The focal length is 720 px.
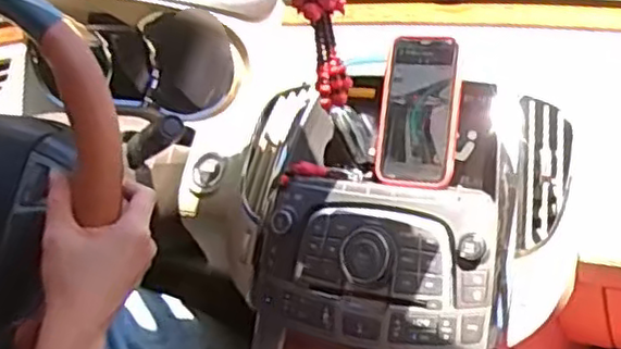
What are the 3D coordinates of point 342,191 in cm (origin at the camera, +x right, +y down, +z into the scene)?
(3.4, 1.7, 72.7)

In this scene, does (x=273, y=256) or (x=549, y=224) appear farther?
(x=273, y=256)

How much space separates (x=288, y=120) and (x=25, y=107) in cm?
40.9

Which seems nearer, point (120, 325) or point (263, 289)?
point (263, 289)

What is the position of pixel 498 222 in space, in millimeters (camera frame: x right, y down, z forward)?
(178, 45, 663)

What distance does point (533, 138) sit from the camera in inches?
26.41

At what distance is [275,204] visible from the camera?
0.770 metres

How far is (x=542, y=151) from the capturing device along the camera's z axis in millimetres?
665

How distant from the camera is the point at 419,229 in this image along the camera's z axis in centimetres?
67.6

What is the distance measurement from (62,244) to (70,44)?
0.171m

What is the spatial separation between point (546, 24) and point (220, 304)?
2.796 feet

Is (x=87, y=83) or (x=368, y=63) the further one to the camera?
(x=368, y=63)

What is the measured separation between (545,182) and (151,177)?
43.9 cm

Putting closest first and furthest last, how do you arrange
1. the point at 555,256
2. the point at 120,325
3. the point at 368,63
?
the point at 555,256 < the point at 368,63 < the point at 120,325

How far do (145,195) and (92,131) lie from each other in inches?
3.10

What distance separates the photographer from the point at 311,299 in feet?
2.391

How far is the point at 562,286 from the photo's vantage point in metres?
0.637

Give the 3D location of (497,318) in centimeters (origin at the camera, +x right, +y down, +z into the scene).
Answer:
(18.0, 13.7, 67.8)

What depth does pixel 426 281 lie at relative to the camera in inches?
26.23

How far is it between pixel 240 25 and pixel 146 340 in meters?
0.378

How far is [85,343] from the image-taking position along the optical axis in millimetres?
637

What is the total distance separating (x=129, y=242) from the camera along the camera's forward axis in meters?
0.663

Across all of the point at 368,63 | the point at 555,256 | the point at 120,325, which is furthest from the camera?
the point at 120,325
